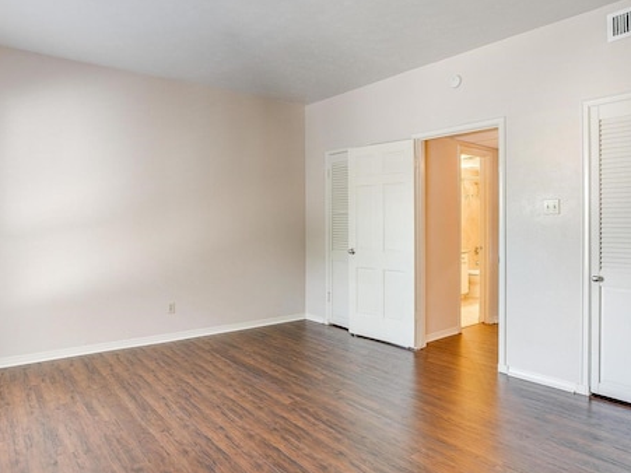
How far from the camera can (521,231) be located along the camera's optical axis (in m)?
3.94

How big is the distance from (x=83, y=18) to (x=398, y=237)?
11.5ft

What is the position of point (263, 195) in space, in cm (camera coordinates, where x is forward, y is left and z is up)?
(570, 66, 53)

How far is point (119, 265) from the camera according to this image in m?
4.57

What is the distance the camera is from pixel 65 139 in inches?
166

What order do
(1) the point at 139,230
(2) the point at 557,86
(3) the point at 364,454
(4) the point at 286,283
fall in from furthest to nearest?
(4) the point at 286,283 → (1) the point at 139,230 → (2) the point at 557,86 → (3) the point at 364,454

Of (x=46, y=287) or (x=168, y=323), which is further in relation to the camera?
(x=168, y=323)

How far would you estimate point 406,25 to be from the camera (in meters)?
3.60

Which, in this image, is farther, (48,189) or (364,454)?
(48,189)

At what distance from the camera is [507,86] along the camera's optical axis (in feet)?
13.0

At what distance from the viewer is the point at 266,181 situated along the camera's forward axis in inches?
225

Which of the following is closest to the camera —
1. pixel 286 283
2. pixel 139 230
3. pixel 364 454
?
pixel 364 454

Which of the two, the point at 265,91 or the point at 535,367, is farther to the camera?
the point at 265,91

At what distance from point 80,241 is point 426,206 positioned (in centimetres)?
360

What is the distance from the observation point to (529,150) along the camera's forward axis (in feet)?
12.6

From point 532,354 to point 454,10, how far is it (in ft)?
9.20

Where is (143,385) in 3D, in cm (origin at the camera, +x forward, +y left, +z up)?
(363, 140, -121)

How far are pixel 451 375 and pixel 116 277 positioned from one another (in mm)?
3339

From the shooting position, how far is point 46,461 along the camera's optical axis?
8.17 feet

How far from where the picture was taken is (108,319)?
14.8 ft

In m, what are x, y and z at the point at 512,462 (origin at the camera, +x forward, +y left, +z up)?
(2.59, -1.07, -1.23)

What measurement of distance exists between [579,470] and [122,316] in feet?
13.1

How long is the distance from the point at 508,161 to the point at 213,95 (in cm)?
326
